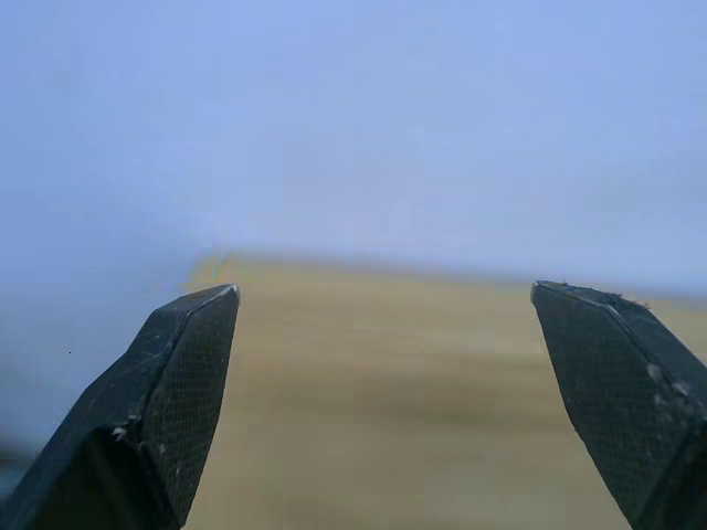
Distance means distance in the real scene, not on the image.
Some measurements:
Operator: Distance, pixel column 212, row 257 to pixel column 663, row 468? Roughly is fine. Don't use digits.
Robot: Two hundred eighty-eight millimetres.
Operator: What's the distance from my viewpoint to pixel column 628, row 501? Roughly is fine. Don't use digits.
Robot: Sixty-six millimetres.
Operator: Camera distance of pixel column 203, row 407? Roughly is fine. Don't use digits.
Robot: Seventy-seven millimetres.
Operator: How far does pixel column 212, row 257 lie from the point of view of this shot? Roughly is fine. Don't use digits.
Robot: Three hundred nine millimetres.
Operator: Where along the depth axis is pixel column 633, row 458, counting from the camera? Roughly is fine. Don't use digits.
Robot: Sixty-five millimetres.
Operator: Looking at this photo, what's the depth of pixel column 230, row 246? Roughly is fine. Don't use digits.
Robot: Three hundred sixteen millimetres.
Operator: Please report the distance between the lens and pixel column 134, row 370. Roughly is fine. Don't use digits.
Robot: Sixty-four millimetres.
